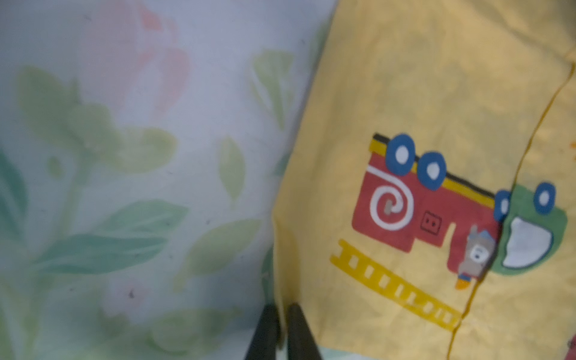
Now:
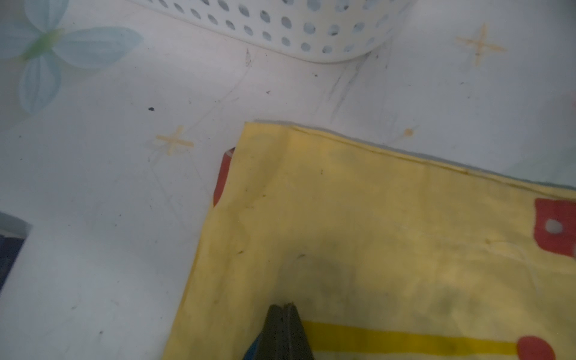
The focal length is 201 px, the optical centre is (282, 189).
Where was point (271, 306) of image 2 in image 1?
moved
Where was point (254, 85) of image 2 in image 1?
out of view
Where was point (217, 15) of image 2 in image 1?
out of view
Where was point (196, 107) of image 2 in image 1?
out of view
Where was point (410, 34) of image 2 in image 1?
out of view
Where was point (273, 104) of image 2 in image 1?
out of view
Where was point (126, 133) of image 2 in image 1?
out of view
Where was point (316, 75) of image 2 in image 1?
out of view
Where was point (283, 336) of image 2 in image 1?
on the gripper
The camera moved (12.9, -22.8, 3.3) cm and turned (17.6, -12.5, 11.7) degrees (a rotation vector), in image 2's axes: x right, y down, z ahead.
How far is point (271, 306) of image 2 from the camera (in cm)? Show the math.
In image 1: it moved, so can't triangulate
Estimated depth ≈ 9.2 cm
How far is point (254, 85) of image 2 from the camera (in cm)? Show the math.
In image 1: out of view, so can't triangulate
Estimated depth ≈ 12.6 cm
